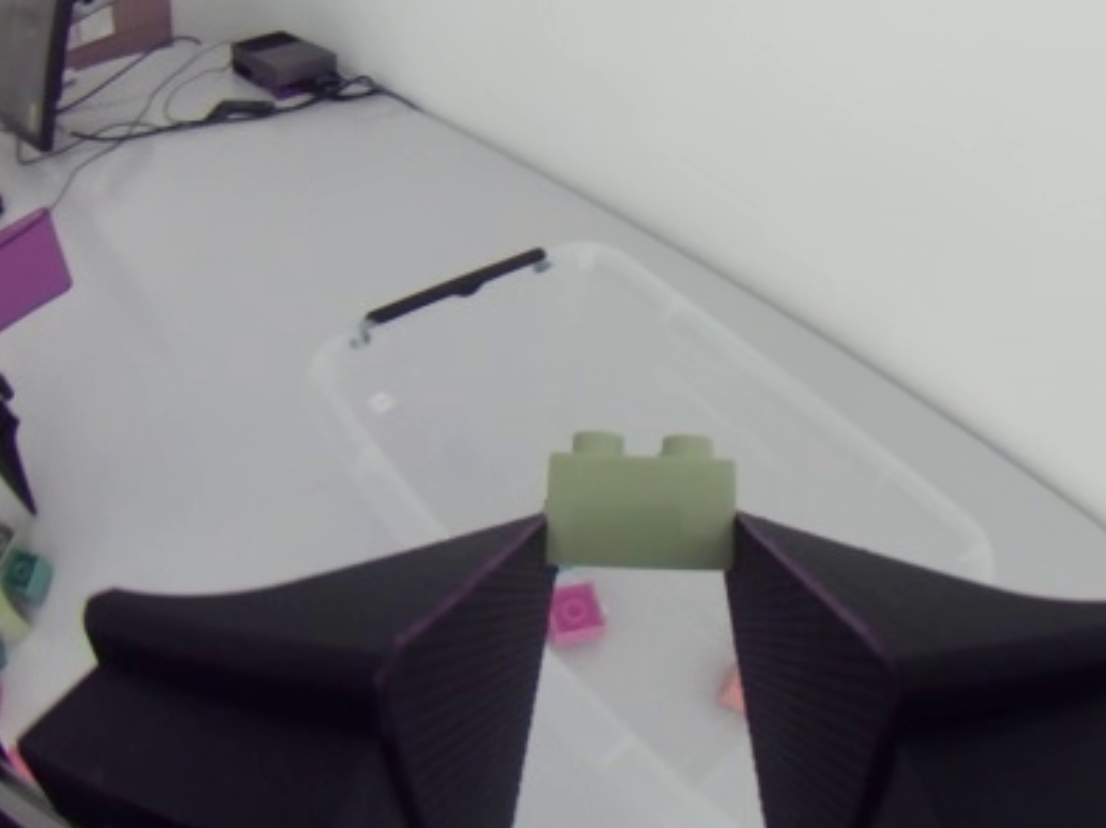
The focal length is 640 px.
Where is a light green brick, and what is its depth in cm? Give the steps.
Pixel: (638, 498)
Edges: (545, 496), (735, 506)
Apparent span = sqrt((735 - 545)**2 + (506 - 496)**2) = 190 px
Real span ~ 3.1 cm
Distance = focal length * real span / apparent span = 640 * 3.1 / 190 = 10.4 cm
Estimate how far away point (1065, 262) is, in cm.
46.9
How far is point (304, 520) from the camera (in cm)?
37.8
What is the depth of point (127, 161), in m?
0.650
